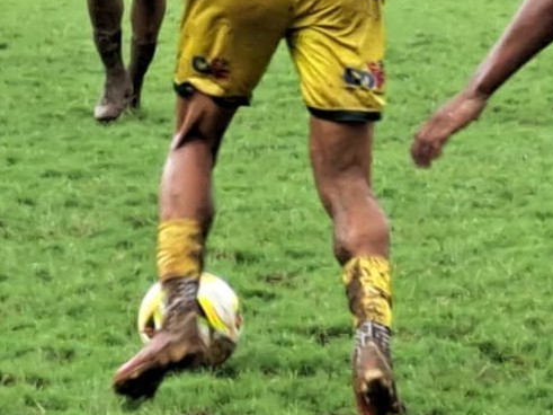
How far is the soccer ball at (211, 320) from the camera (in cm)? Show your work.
Endpoints: (137, 320), (243, 320)
Real span ~ 27.7 cm
Span in pixels = 243 - 137 = 106 px
Focal length ~ 2120 px
Depth = focal length * real span / span in pixels = 2120 * 27.7 / 106 = 554.0 cm
